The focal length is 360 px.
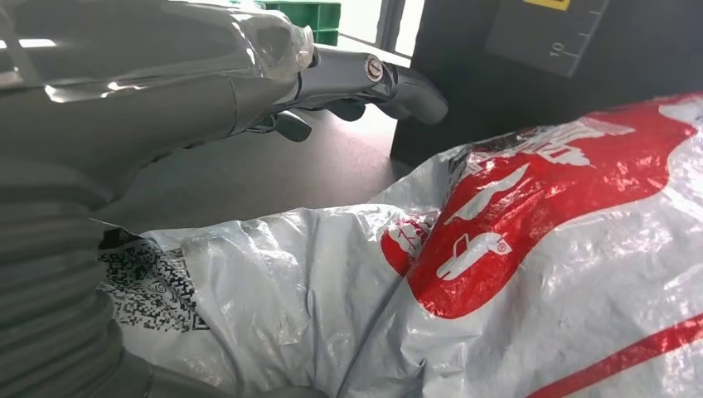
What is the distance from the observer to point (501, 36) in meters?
0.197

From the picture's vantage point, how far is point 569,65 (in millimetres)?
184

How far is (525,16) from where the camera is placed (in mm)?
186

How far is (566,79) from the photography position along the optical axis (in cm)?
18.7

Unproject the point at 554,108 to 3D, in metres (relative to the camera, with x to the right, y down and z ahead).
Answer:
(0.112, -0.052, 0.197)

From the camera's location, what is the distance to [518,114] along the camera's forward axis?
0.211m

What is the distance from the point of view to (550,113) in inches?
7.85

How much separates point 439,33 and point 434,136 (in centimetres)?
6.7

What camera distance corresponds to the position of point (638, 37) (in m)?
0.162

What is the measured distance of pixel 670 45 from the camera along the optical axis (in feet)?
0.517

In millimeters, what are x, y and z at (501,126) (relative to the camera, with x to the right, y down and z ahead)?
(92, -47, 221)

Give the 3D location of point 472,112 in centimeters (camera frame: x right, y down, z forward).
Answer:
(7.7, -5.7, 22.7)

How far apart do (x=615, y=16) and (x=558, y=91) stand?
40mm

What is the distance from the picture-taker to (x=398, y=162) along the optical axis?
28.2 centimetres
